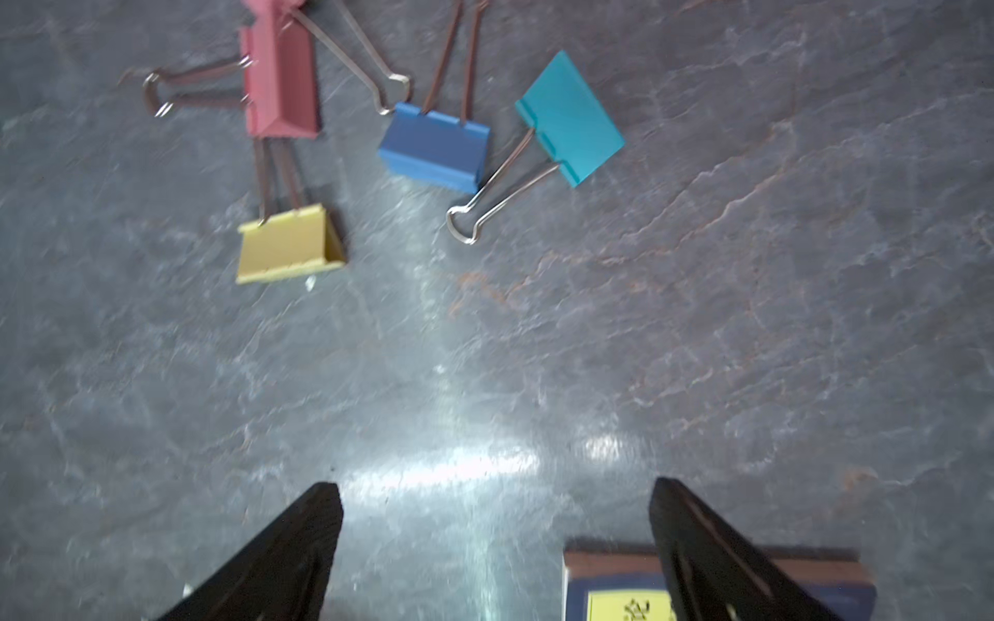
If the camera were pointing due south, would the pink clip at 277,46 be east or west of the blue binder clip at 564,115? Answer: east
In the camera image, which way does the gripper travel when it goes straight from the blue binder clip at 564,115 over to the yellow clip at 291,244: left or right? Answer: left
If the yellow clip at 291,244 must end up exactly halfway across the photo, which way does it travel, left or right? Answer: right
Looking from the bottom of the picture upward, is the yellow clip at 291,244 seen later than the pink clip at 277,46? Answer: no
